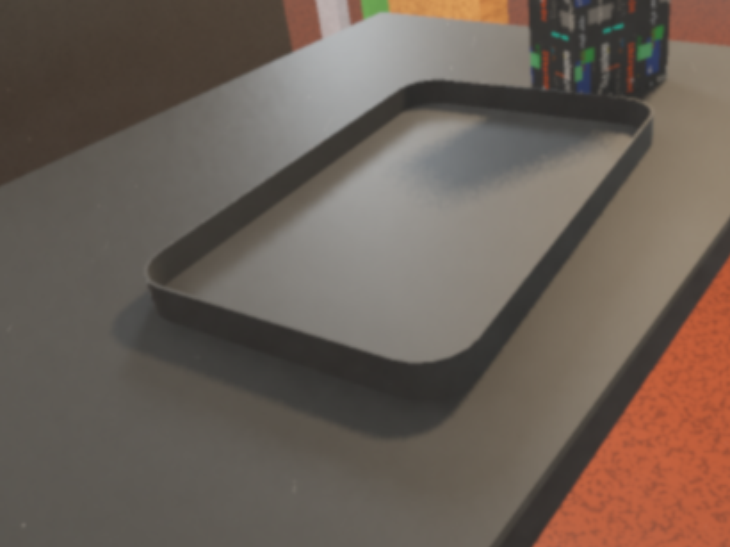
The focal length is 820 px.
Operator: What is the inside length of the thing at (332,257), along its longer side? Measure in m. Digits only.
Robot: 0.323
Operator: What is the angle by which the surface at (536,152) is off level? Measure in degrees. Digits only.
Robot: 0
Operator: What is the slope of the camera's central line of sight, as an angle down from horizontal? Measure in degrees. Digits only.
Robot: 33
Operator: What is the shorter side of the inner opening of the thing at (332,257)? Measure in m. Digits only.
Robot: 0.207
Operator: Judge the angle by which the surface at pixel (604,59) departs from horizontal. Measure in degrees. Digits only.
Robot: 90
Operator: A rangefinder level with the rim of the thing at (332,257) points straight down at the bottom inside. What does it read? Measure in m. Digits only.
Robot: 0.021
